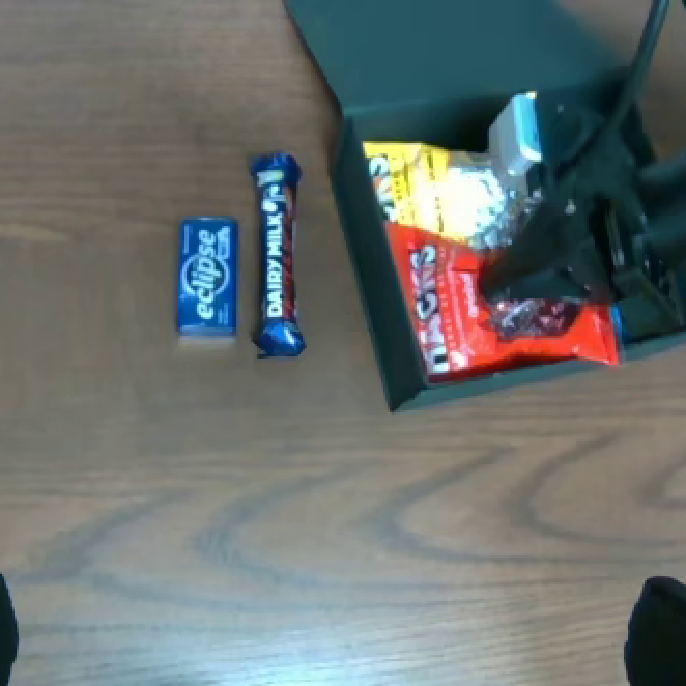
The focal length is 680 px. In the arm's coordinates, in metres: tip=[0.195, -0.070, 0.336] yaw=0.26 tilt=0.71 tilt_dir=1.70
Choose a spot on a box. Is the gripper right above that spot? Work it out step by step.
Box: pixel (378, 291)
Spot straight below the gripper: (249, 558)
Error right in the picture ≈ 0.077 m
Error up in the picture ≈ 0.171 m
Picture right, in the arm's axes = (cos(yaw), sin(yaw)) = (cos(0.26), sin(0.26)) = (0.966, 0.257)
Picture up, in the arm's axes = (-sin(yaw), cos(yaw)) = (-0.257, 0.966)
Move = error right × picture right + error up × picture up = 0.077 × (0.966, 0.257) + 0.171 × (-0.257, 0.966) = (0.030, 0.185) m
Target = tip + move = (0.195, -0.070) + (0.030, 0.185) = (0.225, 0.115) m
Length of the move = √(0.030² + 0.185²) = 0.187 m
Lined up (within 0.02 m)? 0.187 ≥ 0.02, so no
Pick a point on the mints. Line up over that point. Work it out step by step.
Mints: pixel (206, 278)
Spot straight below the gripper: (249, 558)
Error right in the picture ≈ -0.035 m
Error up in the picture ≈ 0.179 m
Picture right, in the arm's axes = (cos(yaw), sin(yaw)) = (cos(0.26), sin(0.26)) = (0.966, 0.257)
Picture up, in the arm's axes = (-sin(yaw), cos(yaw)) = (-0.257, 0.966)
Move = error right × picture right + error up × picture up = -0.035 × (0.966, 0.257) + 0.179 × (-0.257, 0.966) = (-0.080, 0.164) m
Target = tip + move = (0.195, -0.070) + (-0.080, 0.164) = (0.115, 0.094) m
Length of the move = √((-0.080)² + 0.164²) = 0.182 m
Lined up to begin with (within 0.02 m)? 0.182 ≥ 0.02, so no
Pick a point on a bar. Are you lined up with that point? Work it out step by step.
Bar: pixel (276, 253)
Spot straight below the gripper: (249, 558)
Error right in the picture ≈ 0.011 m
Error up in the picture ≈ 0.196 m
Picture right, in the arm's axes = (cos(yaw), sin(yaw)) = (cos(0.26), sin(0.26)) = (0.966, 0.257)
Picture up, in the arm's axes = (-sin(yaw), cos(yaw)) = (-0.257, 0.966)
Move = error right × picture right + error up × picture up = 0.011 × (0.966, 0.257) + 0.196 × (-0.257, 0.966) = (-0.040, 0.192) m
Target = tip + move = (0.195, -0.070) + (-0.040, 0.192) = (0.155, 0.122) m
Length of the move = √((-0.040)² + 0.192²) = 0.196 m
Lined up (within 0.02 m)? 0.196 ≥ 0.02, so no
